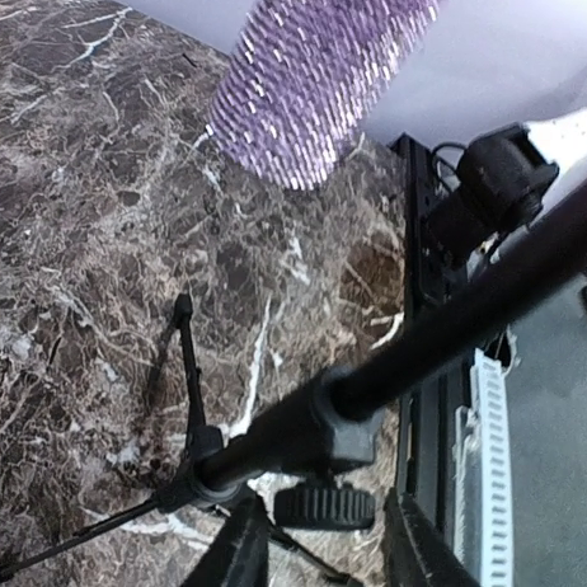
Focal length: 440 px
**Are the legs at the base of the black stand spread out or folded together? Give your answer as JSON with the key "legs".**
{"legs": "spread out"}

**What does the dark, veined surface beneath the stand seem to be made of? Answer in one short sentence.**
It looks like brown marble or a marble-patterned material with white veins.

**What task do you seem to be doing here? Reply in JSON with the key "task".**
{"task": "reaching toward or handling a black stand by its pole and knob"}

**Which way must you shift to be aligned with the pole at pixel <492, 295>: left or right?**
Right.

**Tell me the up/down offset of the pole at pixel <492, 295> relative to the end effector's line of sight in the wrist image. Roughly is fine.**
Up: 6 centimetres.

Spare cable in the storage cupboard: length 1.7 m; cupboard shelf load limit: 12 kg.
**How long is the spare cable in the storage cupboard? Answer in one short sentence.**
The spare cable is 1.7 m long.

